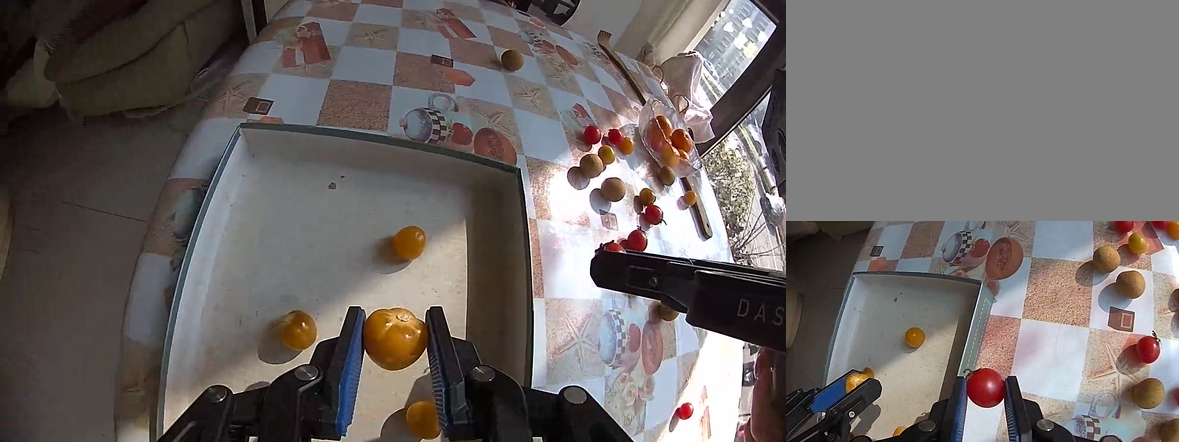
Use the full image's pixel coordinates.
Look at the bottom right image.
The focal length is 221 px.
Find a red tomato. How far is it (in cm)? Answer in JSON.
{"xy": [985, 388], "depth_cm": 11.1}
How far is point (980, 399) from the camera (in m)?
0.112
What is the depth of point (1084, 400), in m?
0.167
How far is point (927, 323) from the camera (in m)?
0.240
